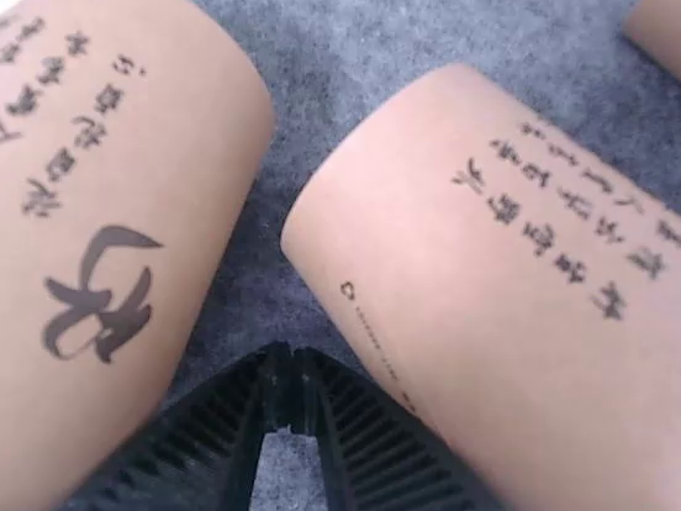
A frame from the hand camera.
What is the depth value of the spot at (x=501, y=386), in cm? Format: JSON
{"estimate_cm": 8.5}

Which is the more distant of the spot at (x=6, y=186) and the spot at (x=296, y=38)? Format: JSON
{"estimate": "spot at (x=296, y=38)"}

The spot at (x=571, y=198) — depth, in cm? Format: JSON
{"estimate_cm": 9.2}

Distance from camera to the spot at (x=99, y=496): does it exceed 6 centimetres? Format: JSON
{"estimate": true}

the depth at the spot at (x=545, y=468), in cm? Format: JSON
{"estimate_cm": 8.1}

